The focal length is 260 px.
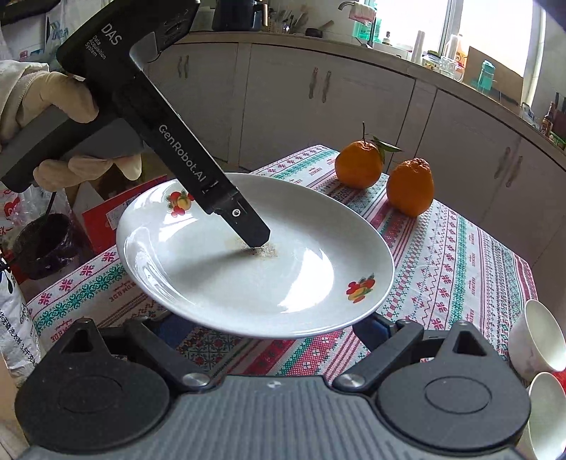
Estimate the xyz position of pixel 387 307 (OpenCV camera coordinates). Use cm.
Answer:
(11.5, 6.6, 24.4)

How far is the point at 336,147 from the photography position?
3.470ft

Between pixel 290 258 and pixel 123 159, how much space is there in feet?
0.44

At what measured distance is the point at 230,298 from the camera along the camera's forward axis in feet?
0.46

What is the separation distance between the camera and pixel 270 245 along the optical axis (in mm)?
179

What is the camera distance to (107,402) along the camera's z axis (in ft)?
0.14

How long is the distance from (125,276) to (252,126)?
1.17 metres

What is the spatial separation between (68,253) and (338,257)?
804 millimetres

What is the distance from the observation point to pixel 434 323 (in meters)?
0.23

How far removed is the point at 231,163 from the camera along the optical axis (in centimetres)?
142.1

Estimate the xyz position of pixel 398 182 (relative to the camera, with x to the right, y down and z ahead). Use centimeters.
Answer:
(19.0, -9.3, 36.4)

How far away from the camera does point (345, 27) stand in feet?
3.51

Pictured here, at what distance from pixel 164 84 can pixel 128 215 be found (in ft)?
5.54

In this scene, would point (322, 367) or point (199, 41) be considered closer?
point (322, 367)

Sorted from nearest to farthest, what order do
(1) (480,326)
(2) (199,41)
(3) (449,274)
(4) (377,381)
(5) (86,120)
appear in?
1. (4) (377,381)
2. (5) (86,120)
3. (1) (480,326)
4. (3) (449,274)
5. (2) (199,41)

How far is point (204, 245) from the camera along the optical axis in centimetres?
16.6

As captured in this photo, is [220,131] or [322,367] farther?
[220,131]

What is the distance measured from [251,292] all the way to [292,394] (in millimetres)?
96

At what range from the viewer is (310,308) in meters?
0.14

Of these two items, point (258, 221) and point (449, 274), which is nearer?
point (258, 221)

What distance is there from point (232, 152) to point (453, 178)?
110.1 cm

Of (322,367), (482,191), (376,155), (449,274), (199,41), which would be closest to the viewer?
(322,367)

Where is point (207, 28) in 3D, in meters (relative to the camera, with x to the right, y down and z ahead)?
(-0.368, -1.187, 1.065)
